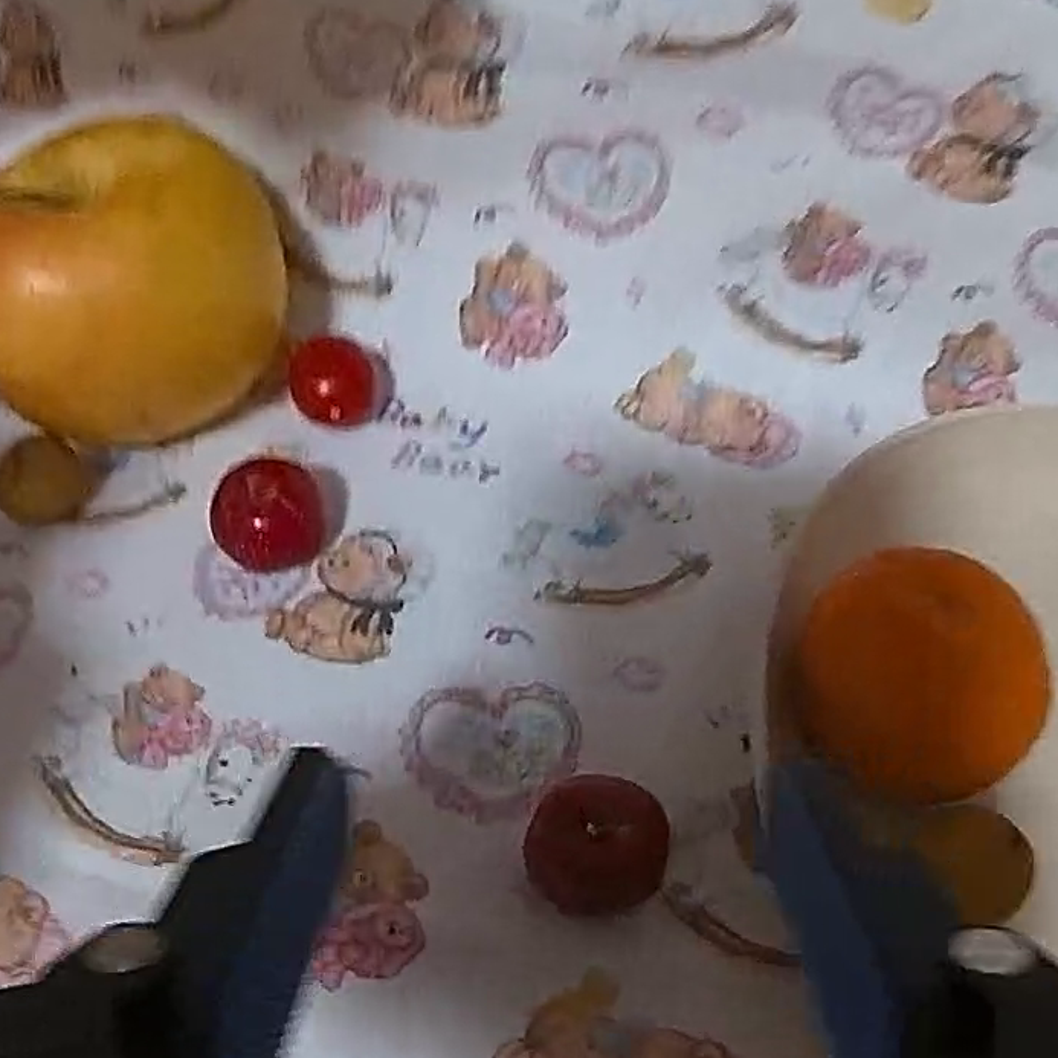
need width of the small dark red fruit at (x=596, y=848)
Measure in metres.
0.026 metres
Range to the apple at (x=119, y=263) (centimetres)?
18.9 centimetres
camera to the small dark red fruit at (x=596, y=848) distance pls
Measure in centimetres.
15.6 centimetres
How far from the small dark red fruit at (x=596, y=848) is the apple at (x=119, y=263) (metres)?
0.159 metres
